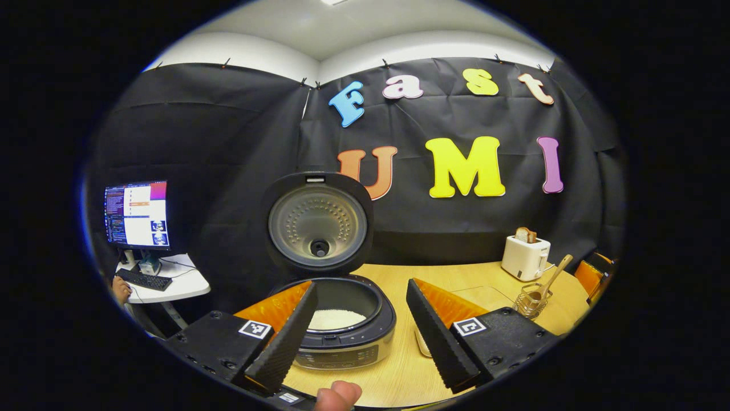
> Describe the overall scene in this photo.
A fisheye view shows a two-jawed gripper over a light wooden table, with an open rice cooker, a white toaster and a glass jar on it. Behind the table hangs a black cloth with colourful letters reading "Fast UMI". On the left, a lit monitor and a keyboard sit on a white desk.
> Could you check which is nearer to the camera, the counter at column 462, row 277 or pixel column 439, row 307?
Pixel column 439, row 307
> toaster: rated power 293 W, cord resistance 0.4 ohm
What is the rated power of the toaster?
The toaster's rated power is 293 W.
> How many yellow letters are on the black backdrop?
There are two yellow letters.
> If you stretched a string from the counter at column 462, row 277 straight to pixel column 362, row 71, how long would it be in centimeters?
Around 135.9 cm
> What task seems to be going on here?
The gripper seems to be being used for a task with the open rice cooker, such as opening or closing its lid.
